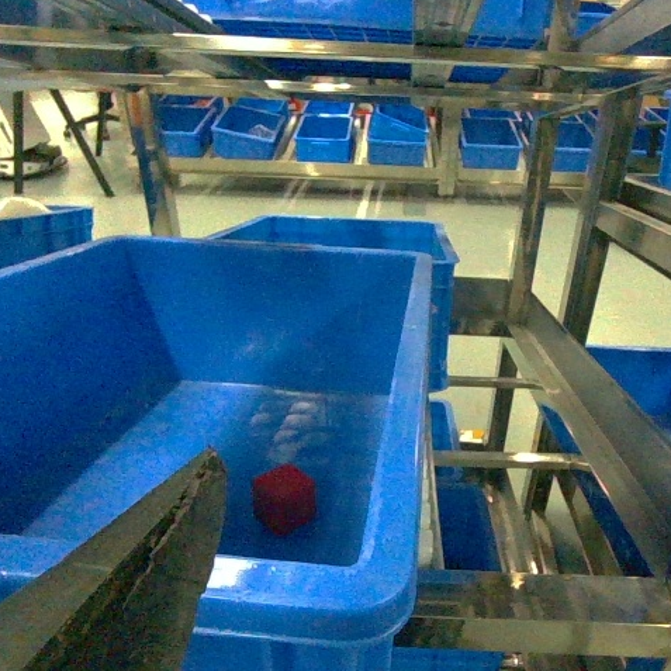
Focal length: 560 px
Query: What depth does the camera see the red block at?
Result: The depth of the red block is 42.4 centimetres.
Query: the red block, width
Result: The red block is roughly 5.3 centimetres across.
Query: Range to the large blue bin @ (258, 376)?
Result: The range from the camera to the large blue bin @ (258, 376) is 65.3 centimetres.
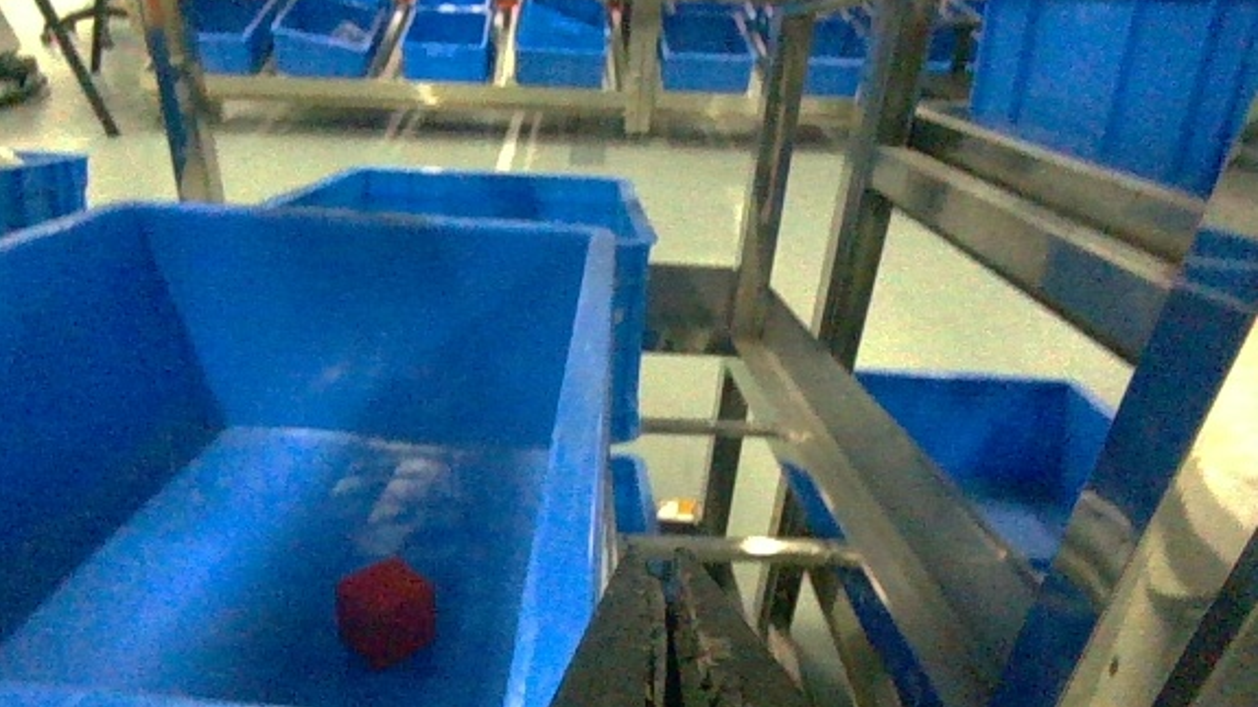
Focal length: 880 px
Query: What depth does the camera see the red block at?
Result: The depth of the red block is 42.4 centimetres.
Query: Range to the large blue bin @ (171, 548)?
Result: The range from the camera to the large blue bin @ (171, 548) is 51.8 centimetres.
